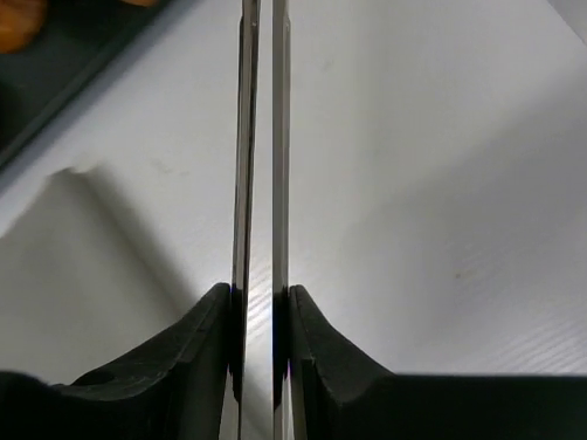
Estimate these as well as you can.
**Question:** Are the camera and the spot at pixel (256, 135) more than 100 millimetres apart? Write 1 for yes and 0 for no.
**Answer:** 1

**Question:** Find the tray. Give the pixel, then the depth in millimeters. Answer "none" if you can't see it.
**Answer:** (67, 54), 302 millimetres

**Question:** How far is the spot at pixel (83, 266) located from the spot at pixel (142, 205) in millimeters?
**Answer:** Approximately 51 millimetres.

